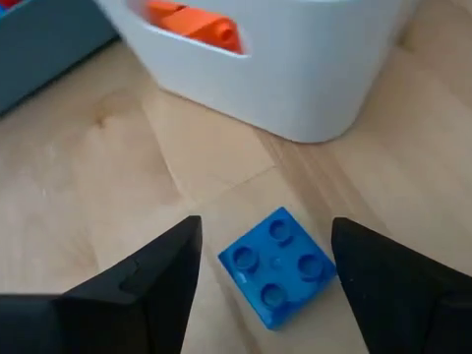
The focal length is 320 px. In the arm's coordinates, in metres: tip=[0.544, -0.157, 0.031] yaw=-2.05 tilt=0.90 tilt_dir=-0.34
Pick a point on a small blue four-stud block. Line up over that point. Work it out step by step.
Small blue four-stud block: pixel (276, 265)
Spot straight below the gripper: (272, 248)
Offset right in the image ~ 0.001 m
Offset up in the image ~ -0.006 m
Image right, in the arm's axes = (cos(yaw), sin(yaw)) = (cos(-2.05), sin(-2.05)) = (-0.461, -0.887)
Image up, in the arm's axes = (-sin(yaw), cos(yaw)) = (0.887, -0.461)
Move = offset right * image right + offset up * image up = 0.001 * (-0.461, -0.887) + (-0.006) * (0.887, -0.461) = (-0.006, 0.002) m
Goal = tip + move = (0.544, -0.157) + (-0.006, 0.002) = (0.538, -0.155) m
Length of the move = sqrt((-0.006)**2 + 0.002**2) = 0.006 m
Already lined up (within 0.02 m)? 0.006 < 0.02, so yes
